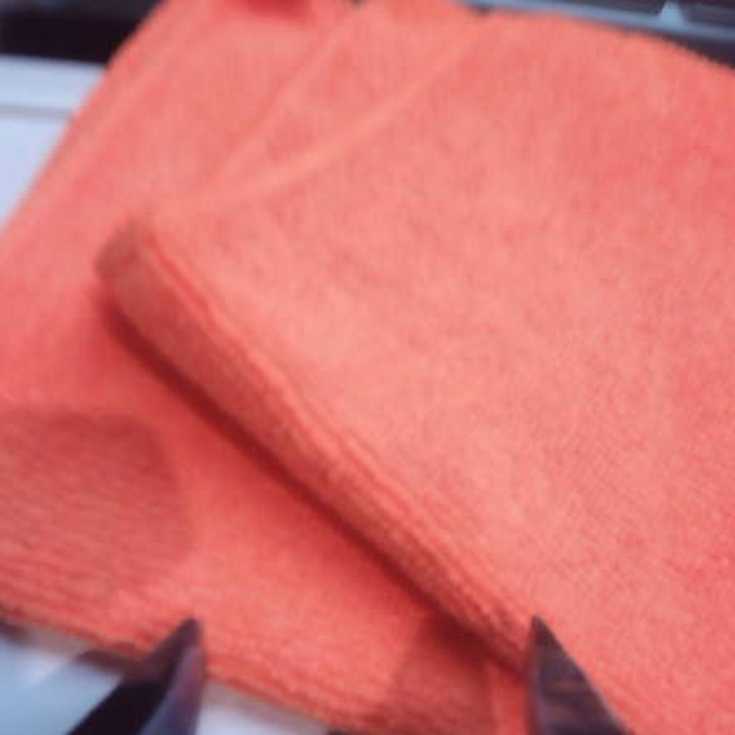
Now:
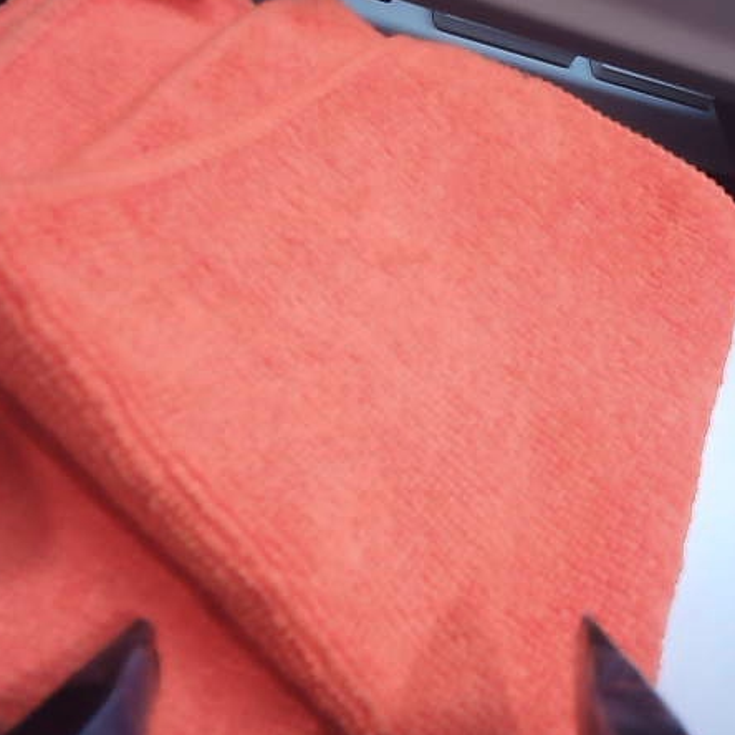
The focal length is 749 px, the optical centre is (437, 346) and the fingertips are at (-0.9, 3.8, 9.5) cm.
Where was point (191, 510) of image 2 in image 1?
[366, 480]
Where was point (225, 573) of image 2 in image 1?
[401, 535]
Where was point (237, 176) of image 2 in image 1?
[362, 170]
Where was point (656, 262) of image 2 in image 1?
out of view
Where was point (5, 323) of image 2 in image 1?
[191, 324]
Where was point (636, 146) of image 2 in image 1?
out of view
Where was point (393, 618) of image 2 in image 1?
[561, 570]
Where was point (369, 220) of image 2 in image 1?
[488, 197]
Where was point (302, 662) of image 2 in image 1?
[479, 614]
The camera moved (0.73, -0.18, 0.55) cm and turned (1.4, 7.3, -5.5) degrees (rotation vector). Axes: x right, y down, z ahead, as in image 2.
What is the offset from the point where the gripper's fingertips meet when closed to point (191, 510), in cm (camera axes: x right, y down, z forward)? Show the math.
Same point in image 1: (366, 480)
Lens distortion: small
With the camera's turn undone = (366, 480) rotated by (-1.4, -7.3, 5.5) degrees = (254, 490)
Shift in x = 254 - 191 = 63 px
Pixels from centre = 254 - 437 = -183 px
Depth = (focal length * move right - pixels from centre * move ahead) / shift = (749 * 0.73 - (-183) * 0.55) / 63 = (546.77 - (-100.65)) / 63 = 647.42 / 63 = 10.3 cm
Right of the camera = (x - centre x) * depth / focal length = (191 - 437) * 10.3 / 749 = -3.4 cm
Down from the camera = (y - centre y) * depth / focal length = (510 - 346) * 10.3 / 749 = 2.3 cm
From the fingertips = (right, down, depth) - fingertips = (-3.4, 2.3, 10.3) - (-0.9, 3.8, 9.5) = (-2.5, -1.5, 0.8) cm
Between the fingers? maybe
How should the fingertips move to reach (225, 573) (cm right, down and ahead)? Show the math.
Same point in image 1: (401, 535)
Lens distortion: small
With the camera's turn undone = (401, 535) rotated by (-1.4, -7.3, 5.5) degrees = (284, 549)
Shift in x = 284 - 225 = 59 px
Pixels from centre = 284 - 437 = -153 px
Depth = (focal length * move right - pixels from centre * move ahead) / shift = (749 * 0.73 - (-153) * 0.55) / 59 = (546.77 - (-84.15)) / 59 = 630.92 / 59 = 10.7 cm
Right of the camera = (x - centre x) * depth / focal length = (225 - 437) * 10.7 / 749 = -3.0 cm
Down from the camera = (y - centre y) * depth / focal length = (573 - 346) * 10.7 / 749 = 3.2 cm
From the fingertips = (right, down, depth) - fingertips = (-3.0, 3.2, 10.7) - (-0.9, 3.8, 9.5) = (-2.1, -0.6, 1.2) cm
Between the fingers? maybe
